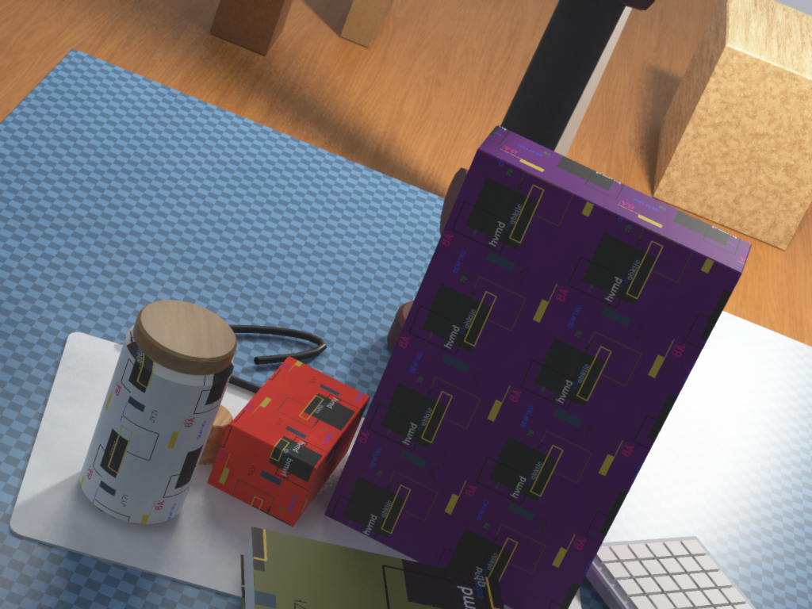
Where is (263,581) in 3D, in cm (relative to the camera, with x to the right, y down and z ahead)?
(-9.8, 19.0, 126.8)

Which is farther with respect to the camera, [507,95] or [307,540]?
[507,95]

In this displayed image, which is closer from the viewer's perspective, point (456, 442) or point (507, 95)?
point (456, 442)

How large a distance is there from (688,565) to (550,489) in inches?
8.25

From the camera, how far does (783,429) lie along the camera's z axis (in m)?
1.776

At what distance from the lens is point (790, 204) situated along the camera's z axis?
4.088m

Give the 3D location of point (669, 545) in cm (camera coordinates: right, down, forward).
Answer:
(21.4, 19.6, 150.2)

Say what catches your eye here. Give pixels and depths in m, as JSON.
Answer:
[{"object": "jar", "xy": [158, 411], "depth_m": 1.259}]

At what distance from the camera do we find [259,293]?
5.405ft

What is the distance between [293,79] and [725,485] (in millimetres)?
2487

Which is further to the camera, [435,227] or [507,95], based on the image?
[507,95]

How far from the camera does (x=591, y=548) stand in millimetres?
1345

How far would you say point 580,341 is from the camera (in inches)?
50.43

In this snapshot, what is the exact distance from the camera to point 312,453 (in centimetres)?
136.2

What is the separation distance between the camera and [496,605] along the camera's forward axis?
133.7cm

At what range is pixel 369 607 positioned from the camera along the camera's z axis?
128.5cm

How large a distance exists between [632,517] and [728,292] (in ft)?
1.215

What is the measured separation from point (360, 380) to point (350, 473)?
0.213m
